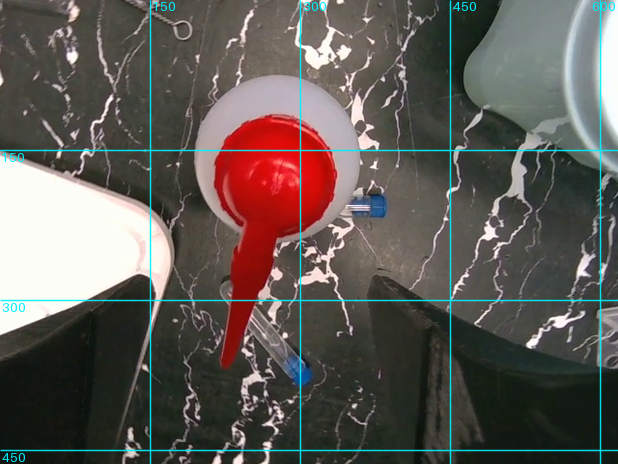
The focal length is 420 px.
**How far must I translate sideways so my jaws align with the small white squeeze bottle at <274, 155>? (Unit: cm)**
Right by 0.7 cm

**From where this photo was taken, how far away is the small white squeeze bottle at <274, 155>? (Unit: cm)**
9.8 cm

